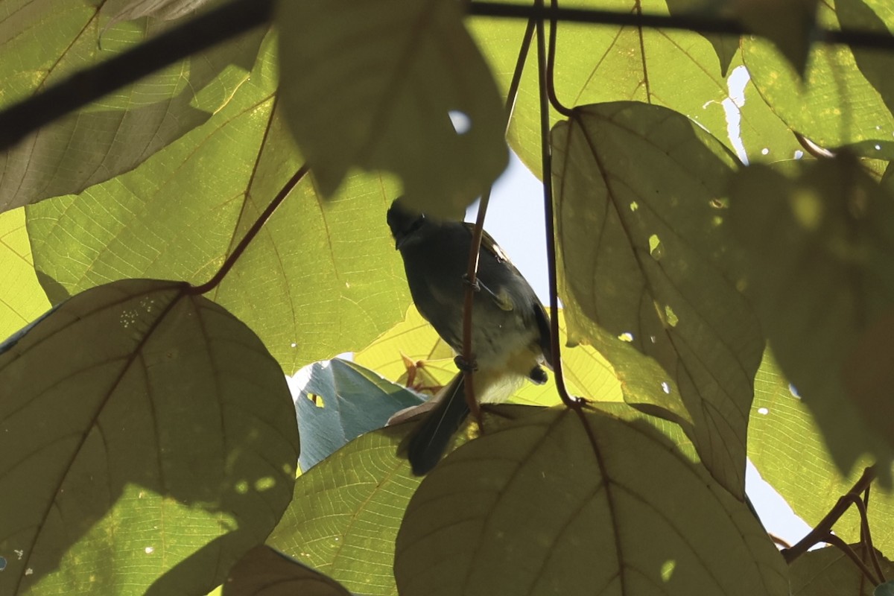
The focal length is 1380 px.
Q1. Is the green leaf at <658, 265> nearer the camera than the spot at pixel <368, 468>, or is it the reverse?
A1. the green leaf at <658, 265>

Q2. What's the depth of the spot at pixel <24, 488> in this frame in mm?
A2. 610 mm

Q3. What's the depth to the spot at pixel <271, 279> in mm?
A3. 745 mm

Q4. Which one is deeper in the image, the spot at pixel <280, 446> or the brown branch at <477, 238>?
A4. the spot at pixel <280, 446>

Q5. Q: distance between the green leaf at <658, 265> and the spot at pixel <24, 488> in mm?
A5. 294 mm

